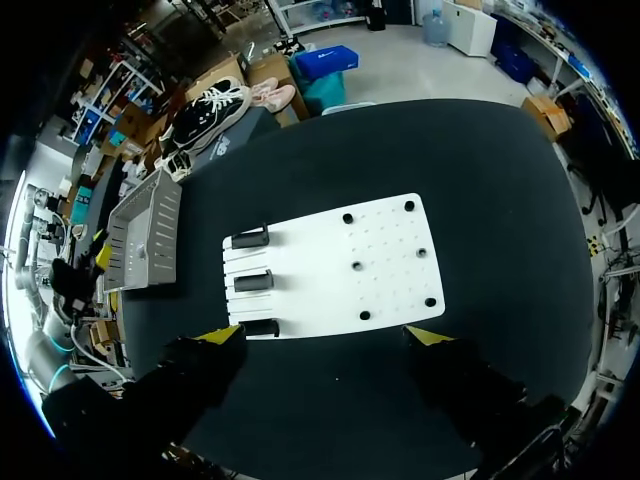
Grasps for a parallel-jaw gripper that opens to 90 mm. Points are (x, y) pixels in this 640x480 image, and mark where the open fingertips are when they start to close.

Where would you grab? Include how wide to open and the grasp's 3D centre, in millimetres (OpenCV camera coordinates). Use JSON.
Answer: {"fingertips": [[254, 227], [257, 255]], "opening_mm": 43, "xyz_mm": [-97, -14, 289]}

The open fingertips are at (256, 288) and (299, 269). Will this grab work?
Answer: No

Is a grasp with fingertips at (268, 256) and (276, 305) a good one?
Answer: Yes

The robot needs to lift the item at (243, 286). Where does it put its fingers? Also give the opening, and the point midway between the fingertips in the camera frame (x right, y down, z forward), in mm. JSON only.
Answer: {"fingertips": [[257, 268], [260, 298]], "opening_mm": 42, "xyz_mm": [-90, 44, 277]}

